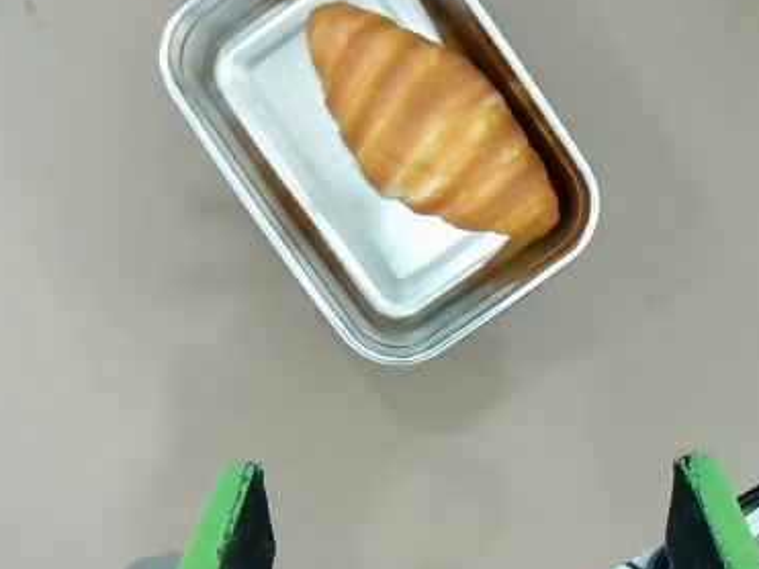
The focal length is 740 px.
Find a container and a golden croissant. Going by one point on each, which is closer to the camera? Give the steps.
Container: pixel (402, 283), depth ≈ 36.5 cm
Golden croissant: pixel (426, 123), depth ≈ 31.0 cm
Depths: 31.0 < 36.5
Closer to the camera: golden croissant
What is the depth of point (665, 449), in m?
0.386
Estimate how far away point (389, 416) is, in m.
0.375
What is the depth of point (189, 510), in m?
0.378
